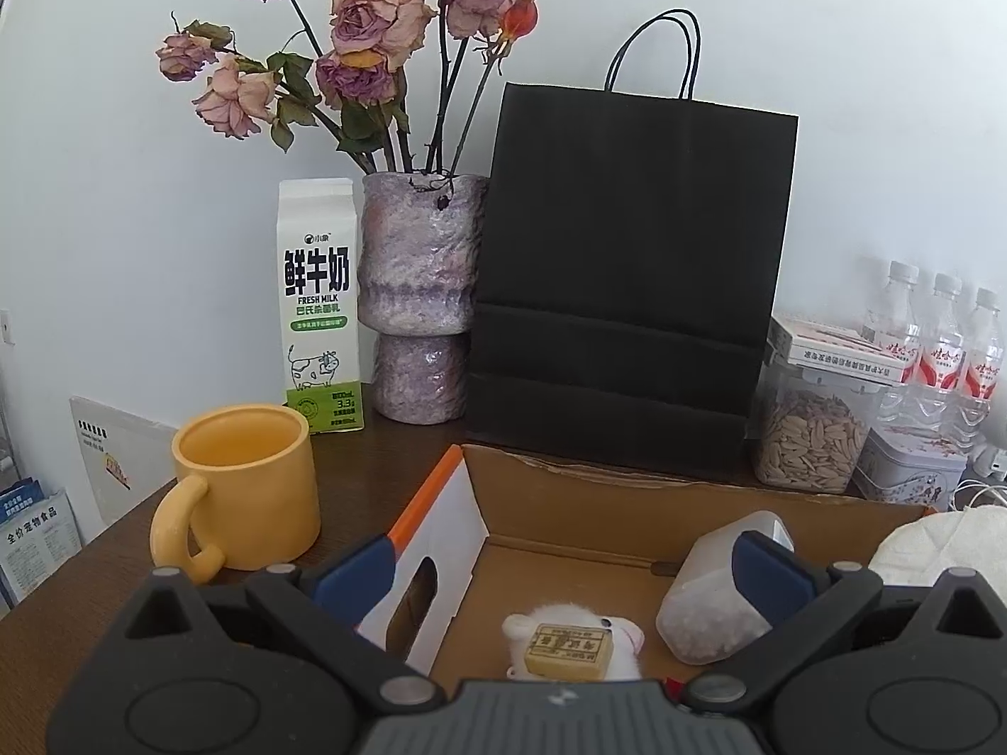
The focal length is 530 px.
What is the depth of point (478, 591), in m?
0.30
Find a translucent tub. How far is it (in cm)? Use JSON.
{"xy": [710, 612], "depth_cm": 24.4}
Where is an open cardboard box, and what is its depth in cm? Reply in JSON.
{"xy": [603, 500], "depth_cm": 32.2}
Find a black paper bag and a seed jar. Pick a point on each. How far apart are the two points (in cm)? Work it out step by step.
Black paper bag: pixel (631, 271), depth ≈ 42.6 cm
Seed jar: pixel (808, 442), depth ≈ 43.9 cm
Offset in the image plane ≈ 21.7 cm
Depth offset = 43.9 - 42.6 = 1.3 cm
Total distance = sqrt(offset in the image plane^2 + depth offset^2) = sqrt(21.7^2 + 1.3^2) = 21.7 cm
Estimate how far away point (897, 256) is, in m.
0.47
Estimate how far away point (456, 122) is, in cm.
48.8
